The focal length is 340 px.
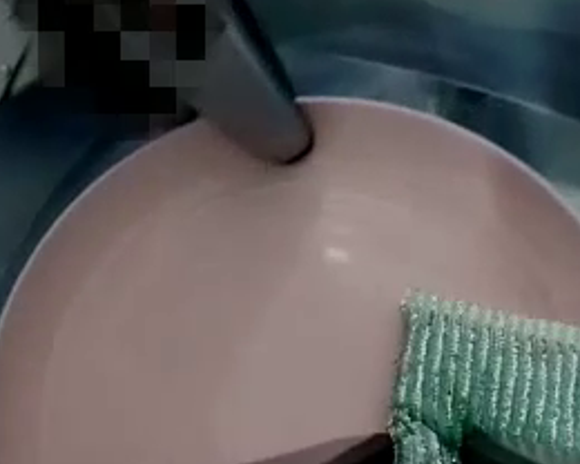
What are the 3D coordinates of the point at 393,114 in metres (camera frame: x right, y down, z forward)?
(0.040, -0.049, 0.134)

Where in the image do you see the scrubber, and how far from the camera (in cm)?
[514, 378], 8.7 cm

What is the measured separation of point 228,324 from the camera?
0.149m

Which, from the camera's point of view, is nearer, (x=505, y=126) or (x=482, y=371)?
(x=482, y=371)

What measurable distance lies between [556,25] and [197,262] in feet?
0.700

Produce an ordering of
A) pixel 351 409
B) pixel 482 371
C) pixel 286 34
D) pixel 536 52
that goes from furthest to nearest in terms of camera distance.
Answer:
1. pixel 286 34
2. pixel 536 52
3. pixel 351 409
4. pixel 482 371

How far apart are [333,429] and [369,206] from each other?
92mm

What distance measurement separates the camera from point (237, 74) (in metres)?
0.122

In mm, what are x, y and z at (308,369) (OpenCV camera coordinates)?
(5, 53, 130)

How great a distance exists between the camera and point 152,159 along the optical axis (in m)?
0.160

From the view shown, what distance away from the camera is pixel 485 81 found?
0.577ft

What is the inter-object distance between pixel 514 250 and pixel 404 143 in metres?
0.064

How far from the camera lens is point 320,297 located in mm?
141

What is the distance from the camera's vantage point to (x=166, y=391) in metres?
0.142

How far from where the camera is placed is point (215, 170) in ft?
0.536

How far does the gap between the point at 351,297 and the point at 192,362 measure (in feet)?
0.237

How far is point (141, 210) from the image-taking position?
0.166m

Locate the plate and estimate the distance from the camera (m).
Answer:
(226,340), 0.146 m

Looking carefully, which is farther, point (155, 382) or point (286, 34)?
point (286, 34)
